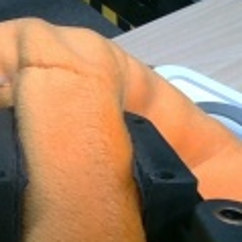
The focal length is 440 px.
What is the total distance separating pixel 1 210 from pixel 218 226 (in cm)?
3.6

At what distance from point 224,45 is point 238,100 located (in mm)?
106

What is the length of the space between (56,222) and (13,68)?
0.06 m

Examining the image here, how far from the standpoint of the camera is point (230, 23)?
65.4 centimetres

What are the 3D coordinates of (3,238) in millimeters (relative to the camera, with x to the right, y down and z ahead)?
(-21, 21, 77)

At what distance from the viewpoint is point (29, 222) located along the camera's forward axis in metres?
0.08

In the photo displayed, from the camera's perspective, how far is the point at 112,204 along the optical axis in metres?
0.09

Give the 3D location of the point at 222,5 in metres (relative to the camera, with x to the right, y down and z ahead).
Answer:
(0.142, -0.168, 0.688)

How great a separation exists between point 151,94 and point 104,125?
0.05 meters

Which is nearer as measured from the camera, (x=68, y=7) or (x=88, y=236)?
(x=88, y=236)

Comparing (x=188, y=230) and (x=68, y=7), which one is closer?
(x=188, y=230)

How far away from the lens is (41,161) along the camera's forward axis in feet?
0.29

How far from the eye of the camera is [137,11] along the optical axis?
1.79 m

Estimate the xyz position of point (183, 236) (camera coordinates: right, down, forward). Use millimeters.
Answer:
(11, 20, 82)

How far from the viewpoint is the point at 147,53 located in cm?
58.4

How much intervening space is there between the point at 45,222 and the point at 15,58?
0.195 feet

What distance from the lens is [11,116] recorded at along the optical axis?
106 mm

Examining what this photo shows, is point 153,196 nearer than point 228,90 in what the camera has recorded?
Yes

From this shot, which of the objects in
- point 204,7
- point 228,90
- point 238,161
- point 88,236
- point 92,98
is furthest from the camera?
point 204,7

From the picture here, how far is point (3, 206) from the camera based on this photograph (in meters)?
0.08

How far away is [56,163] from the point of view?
0.09m

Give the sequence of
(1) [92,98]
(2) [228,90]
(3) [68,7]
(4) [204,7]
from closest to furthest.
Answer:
(1) [92,98] → (2) [228,90] → (4) [204,7] → (3) [68,7]

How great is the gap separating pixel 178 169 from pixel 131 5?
1.79 metres
